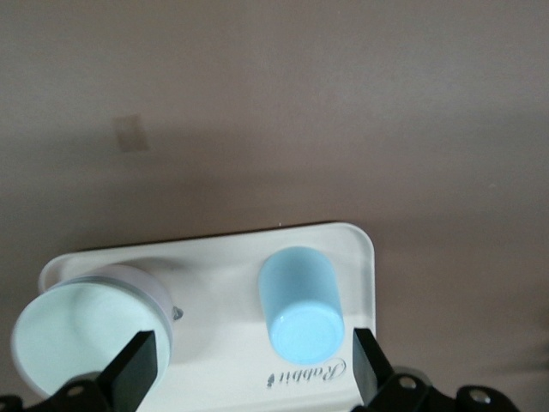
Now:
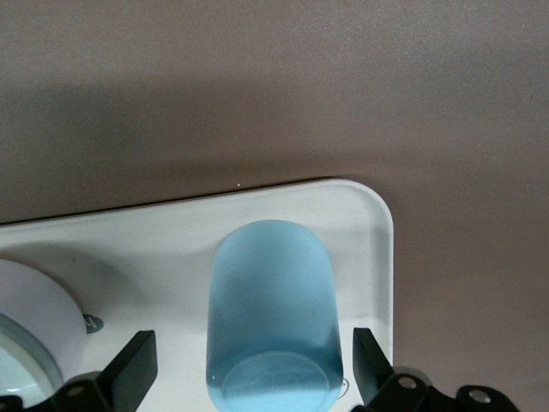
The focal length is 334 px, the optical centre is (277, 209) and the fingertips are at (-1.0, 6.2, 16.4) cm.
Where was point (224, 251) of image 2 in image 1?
[269, 265]
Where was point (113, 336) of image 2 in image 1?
[191, 322]
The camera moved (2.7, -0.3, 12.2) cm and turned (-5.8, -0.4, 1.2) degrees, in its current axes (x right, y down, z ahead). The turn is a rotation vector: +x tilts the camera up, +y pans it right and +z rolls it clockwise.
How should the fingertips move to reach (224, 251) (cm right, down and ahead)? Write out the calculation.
In image 1: (269, 265)
Lens distortion: small
With the camera's turn undone = (269, 265) rotated by (5.8, 0.4, -1.2) degrees = (272, 231)
Shift in x = 272 - 224 = 48 px
Pixels from centre = 272 - 277 = -5 px
Depth = (focal length * move right - pixels from centre * move ahead) / shift = (334 * 2.7 - (-5) * 12.2) / 48 = (901.8 - (-61)) / 48 = 962.8 / 48 = 20.1 cm
Right of the camera = (x - centre x) * depth / focal length = (224 - 277) * 20.1 / 334 = -3.2 cm
Down from the camera = (y - centre y) * depth / focal length = (251 - 209) * 20.1 / 334 = 2.5 cm
Offset = (right, down, depth) - fingertips = (-3.2, 2.5, 20.1) - (-1.0, 6.2, 16.4) = (-2.2, -3.7, 3.7) cm
Between the fingers? no
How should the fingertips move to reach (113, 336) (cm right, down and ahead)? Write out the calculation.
In image 1: (191, 322)
Lens distortion: small
With the camera's turn undone = (191, 322) rotated by (5.8, 0.4, -1.2) degrees = (198, 287)
Shift in x = 198 - 113 = 85 px
Pixels from centre = 198 - 277 = -79 px
Depth = (focal length * move right - pixels from centre * move ahead) / shift = (334 * 2.7 - (-79) * 12.2) / 85 = (901.8 - (-963.8)) / 85 = 1865.6 / 85 = 21.9 cm
Right of the camera ≈ -10.9 cm
Down from the camera ≈ 8.5 cm
Offset = (right, down, depth) - fingertips = (-10.9, 8.5, 21.9) - (-1.0, 6.2, 16.4) = (-9.9, 2.3, 5.5) cm
Between the fingers? no
